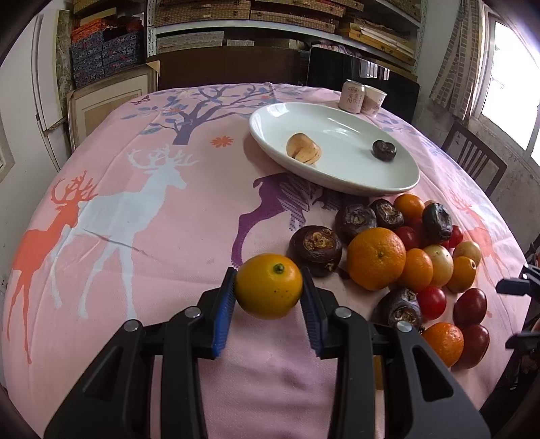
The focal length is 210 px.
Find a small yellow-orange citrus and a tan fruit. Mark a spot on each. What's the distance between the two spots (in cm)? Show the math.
Small yellow-orange citrus: pixel (269, 286), depth ≈ 9.4 cm
Tan fruit: pixel (303, 153), depth ≈ 21.0 cm
Offset in the image plane ≈ 11.0 cm
Depth offset = 21.0 − 9.4 = 11.6 cm
Straight-line distance = √(offset in the image plane² + depth offset²) = √(11.0² + 11.6²) = 16.0 cm
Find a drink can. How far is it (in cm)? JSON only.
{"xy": [352, 96], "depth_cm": 44.7}
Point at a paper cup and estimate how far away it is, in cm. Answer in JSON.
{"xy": [373, 100], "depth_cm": 45.1}
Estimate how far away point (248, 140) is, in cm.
27.9
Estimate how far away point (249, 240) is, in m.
0.170
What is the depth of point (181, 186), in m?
0.203
